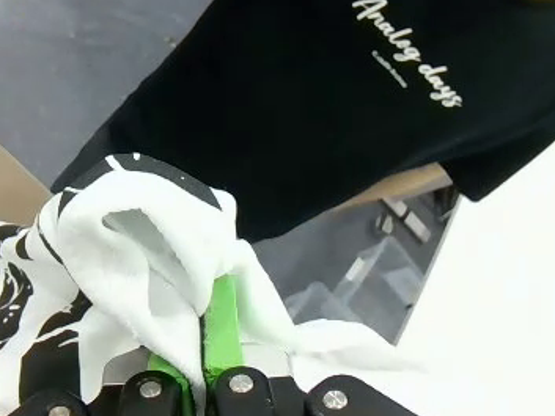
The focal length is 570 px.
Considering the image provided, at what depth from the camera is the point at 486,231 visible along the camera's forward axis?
120.4 centimetres

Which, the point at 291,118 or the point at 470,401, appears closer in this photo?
the point at 291,118

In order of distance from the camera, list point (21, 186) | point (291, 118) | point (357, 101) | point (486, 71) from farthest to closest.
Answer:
point (21, 186)
point (291, 118)
point (357, 101)
point (486, 71)

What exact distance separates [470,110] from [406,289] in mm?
1686

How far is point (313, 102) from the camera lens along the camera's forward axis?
1.943 feet

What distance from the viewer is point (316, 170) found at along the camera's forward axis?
660 mm

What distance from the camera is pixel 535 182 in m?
1.372

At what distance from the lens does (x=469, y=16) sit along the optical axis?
1.550ft

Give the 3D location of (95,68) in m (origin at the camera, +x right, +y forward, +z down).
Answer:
(-0.589, 1.751, -0.452)

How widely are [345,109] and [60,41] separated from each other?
1.434m

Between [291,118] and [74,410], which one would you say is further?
[291,118]

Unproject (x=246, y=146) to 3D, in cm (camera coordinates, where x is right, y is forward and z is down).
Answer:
(-3.7, 68.3, -7.3)

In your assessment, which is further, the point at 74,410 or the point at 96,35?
the point at 96,35

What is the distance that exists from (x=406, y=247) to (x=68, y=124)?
1383mm

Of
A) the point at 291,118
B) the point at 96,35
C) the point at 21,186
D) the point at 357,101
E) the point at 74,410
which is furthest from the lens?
the point at 96,35

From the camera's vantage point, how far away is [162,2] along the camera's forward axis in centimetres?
196.6

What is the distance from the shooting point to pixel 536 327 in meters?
1.230

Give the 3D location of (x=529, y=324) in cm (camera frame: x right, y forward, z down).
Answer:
(58.0, 121.4, 27.1)

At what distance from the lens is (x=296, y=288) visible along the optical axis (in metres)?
1.931

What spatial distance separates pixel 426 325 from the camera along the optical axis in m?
1.030

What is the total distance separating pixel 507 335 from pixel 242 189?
2.443ft

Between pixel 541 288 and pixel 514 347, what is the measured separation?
0.638 feet

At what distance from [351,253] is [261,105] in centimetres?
152.1
